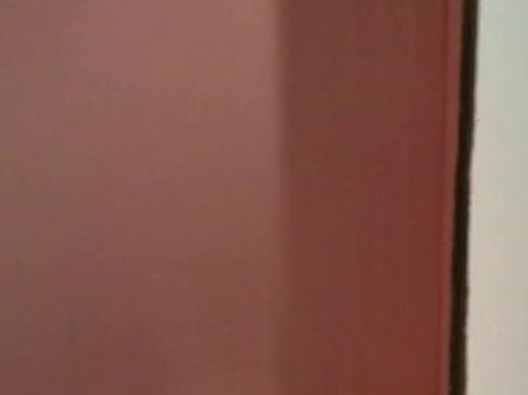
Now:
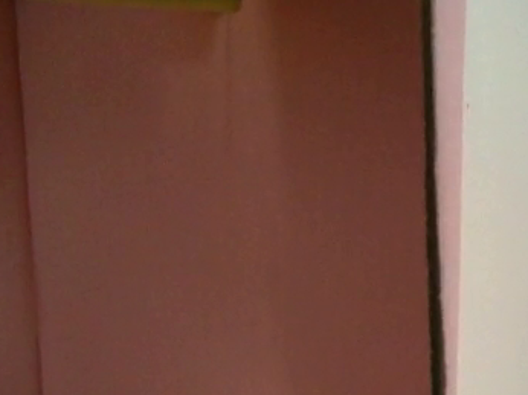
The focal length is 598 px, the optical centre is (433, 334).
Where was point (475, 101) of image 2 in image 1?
[486, 113]
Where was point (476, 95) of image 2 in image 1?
[488, 107]
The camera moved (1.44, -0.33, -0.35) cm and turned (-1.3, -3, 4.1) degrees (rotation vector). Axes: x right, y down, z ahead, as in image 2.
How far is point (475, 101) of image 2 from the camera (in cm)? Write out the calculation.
Same point in image 1: (486, 113)
Lens distortion: small
Corrected for the turn = (486, 113) rotated by (1.3, 3, -4.1) degrees = (502, 92)
Parallax in x = 502 - 475 = 27 px
Pixels from centre = 502 - 433 = 69 px
Depth = (focal length · move right - pixels from centre · move ahead) / parallax = (598 · 1.44 - 69 · (-0.35)) / 27 = (861.12 - (-24.15)) / 27 = 885.27 / 27 = 32.8 cm
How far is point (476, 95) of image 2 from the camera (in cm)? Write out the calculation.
Same point in image 1: (488, 107)
Lens distortion: small
Corrected for the turn = (488, 107) rotated by (1.3, 3, -4.1) degrees = (503, 85)
Parallax in x = 503 - 476 = 27 px
Pixels from centre = 503 - 433 = 70 px
Depth = (focal length · move right - pixels from centre · move ahead) / parallax = (598 · 1.44 - 70 · (-0.35)) / 27 = (861.12 - (-24.5)) / 27 = 885.62 / 27 = 32.8 cm
